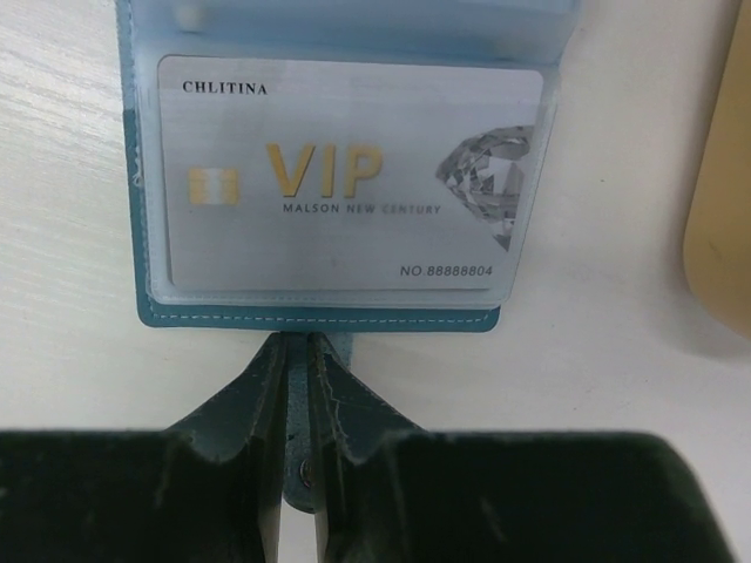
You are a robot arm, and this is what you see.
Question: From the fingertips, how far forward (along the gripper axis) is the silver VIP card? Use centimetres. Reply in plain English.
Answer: 1.2 cm more.

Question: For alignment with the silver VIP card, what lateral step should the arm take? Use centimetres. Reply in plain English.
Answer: I'd say 1.2 cm to the right.

